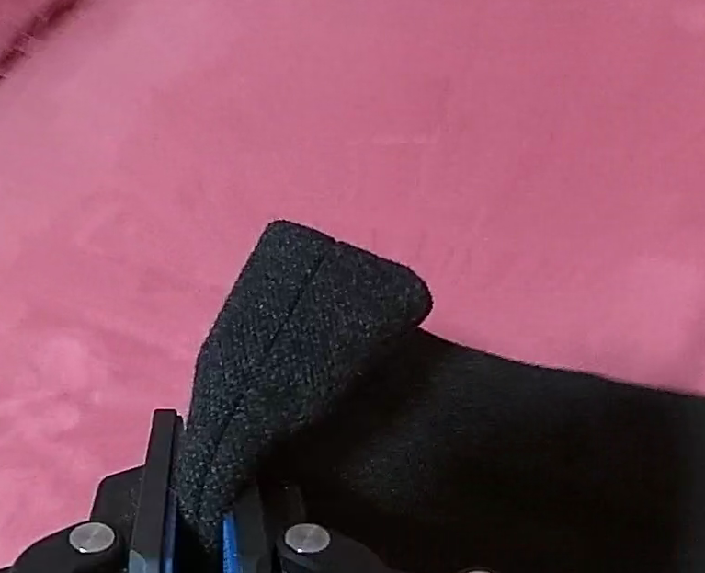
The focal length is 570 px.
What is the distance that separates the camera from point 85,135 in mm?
551

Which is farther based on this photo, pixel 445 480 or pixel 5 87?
pixel 5 87

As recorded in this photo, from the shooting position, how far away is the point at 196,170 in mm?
428

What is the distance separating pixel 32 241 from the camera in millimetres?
503

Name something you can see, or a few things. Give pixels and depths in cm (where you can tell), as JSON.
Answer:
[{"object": "pink bed", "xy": [484, 46]}, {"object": "garment", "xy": [576, 487], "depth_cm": 16.9}]

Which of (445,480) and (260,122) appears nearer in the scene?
(445,480)

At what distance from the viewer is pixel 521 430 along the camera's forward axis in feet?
0.606

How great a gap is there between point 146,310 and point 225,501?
32.1 cm

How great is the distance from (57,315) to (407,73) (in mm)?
341

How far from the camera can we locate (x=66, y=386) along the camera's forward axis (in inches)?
15.16

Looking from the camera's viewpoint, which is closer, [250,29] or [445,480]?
[445,480]

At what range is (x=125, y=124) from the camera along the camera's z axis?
518 millimetres

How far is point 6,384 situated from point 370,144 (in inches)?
14.27

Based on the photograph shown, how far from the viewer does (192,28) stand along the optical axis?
546 millimetres

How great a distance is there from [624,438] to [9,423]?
1.447 feet

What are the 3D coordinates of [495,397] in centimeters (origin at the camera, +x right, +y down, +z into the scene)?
(5.2, 3.8, 19.4)

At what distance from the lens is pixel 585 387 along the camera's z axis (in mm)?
186

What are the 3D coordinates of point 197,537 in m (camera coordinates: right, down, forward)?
(-0.024, 0.042, 0.085)
